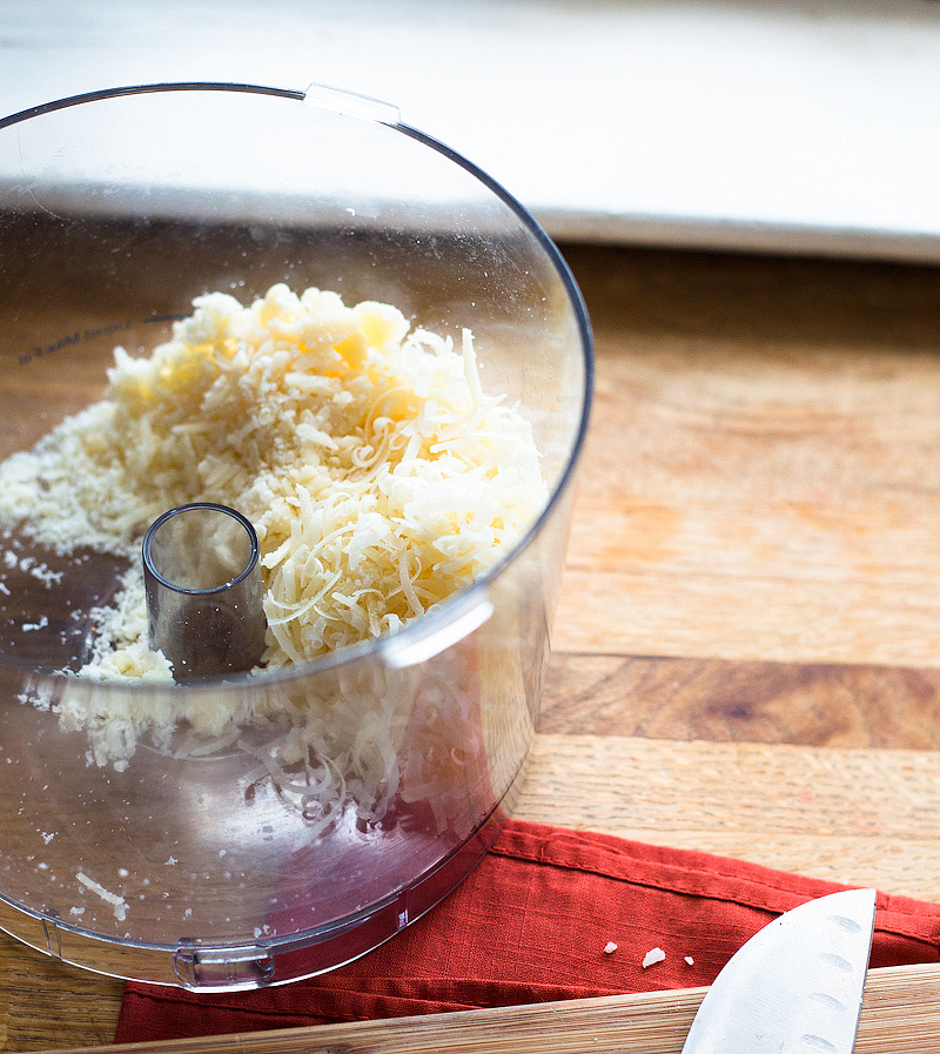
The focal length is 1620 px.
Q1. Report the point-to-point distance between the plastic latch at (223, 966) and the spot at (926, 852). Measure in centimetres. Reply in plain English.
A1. Going straight from the plastic latch at (223, 966) to the spot at (926, 852) covers 26.6 centimetres.

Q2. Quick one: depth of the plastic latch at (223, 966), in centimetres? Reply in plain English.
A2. The distance between the lens and the plastic latch at (223, 966) is 55.2 centimetres.

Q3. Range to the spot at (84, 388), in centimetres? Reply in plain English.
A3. The depth of the spot at (84, 388) is 71.8 centimetres.

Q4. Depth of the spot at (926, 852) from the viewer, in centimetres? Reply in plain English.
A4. The camera is separated from the spot at (926, 852) by 61.5 centimetres.

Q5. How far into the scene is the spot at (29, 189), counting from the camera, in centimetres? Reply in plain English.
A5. The distance between the lens and the spot at (29, 189) is 64.1 centimetres.

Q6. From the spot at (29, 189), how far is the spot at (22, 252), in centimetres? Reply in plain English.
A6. The vector from the spot at (29, 189) to the spot at (22, 252) has a length of 2.8 centimetres.

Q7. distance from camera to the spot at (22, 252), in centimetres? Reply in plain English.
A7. The photo places the spot at (22, 252) at a depth of 65.8 centimetres.

